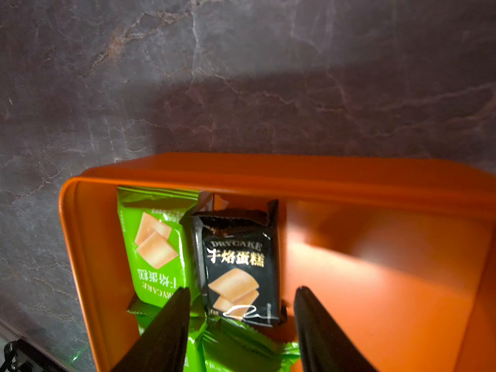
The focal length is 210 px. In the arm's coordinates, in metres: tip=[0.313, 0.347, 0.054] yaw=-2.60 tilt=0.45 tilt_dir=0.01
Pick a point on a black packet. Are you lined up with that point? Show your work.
Black packet: at (236, 234)
Where the gripper would land: (257, 269)
Gap right in the image ≈ -0.012 m
Gap up in the image ≈ 0.019 m
Image right, in the arm's axes = (cos(yaw), sin(yaw)) = (cos(-2.60), sin(-2.60)) = (-0.857, -0.516)
Image up, in the arm's axes = (-sin(yaw), cos(yaw)) = (0.516, -0.857)
Move = gap right × image right + gap up × image up = -0.012 × (-0.857, -0.516) + 0.019 × (0.516, -0.857) = (0.020, -0.010) m
Target = tip + move = (0.313, 0.347) + (0.020, -0.010) = (0.333, 0.337) m
Distance to move = √(0.020² + (-0.010)²) = 0.022 m
Lined up (within 0.02 m)? 0.022 ≥ 0.02, so no
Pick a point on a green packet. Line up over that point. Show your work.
Green packet: at (151, 210)
Where the gripper would land: (257, 269)
Gap right in the image ≈ -0.058 m
Gap up in the image ≈ 0.030 m
Image right, in the arm's axes = (cos(yaw), sin(yaw)) = (cos(-2.60), sin(-2.60)) = (-0.857, -0.516)
Image up, in the arm's axes = (-sin(yaw), cos(yaw)) = (0.516, -0.857)
Move = gap right × image right + gap up × image up = -0.058 × (-0.857, -0.516) + 0.030 × (0.516, -0.857) = (0.065, 0.004) m
Target = tip + move = (0.313, 0.347) + (0.065, 0.004) = (0.378, 0.351) m
Distance to move = √(0.065² + 0.004²) = 0.065 m
Lined up before moving (within 0.02 m)? 0.065 ≥ 0.02, so no
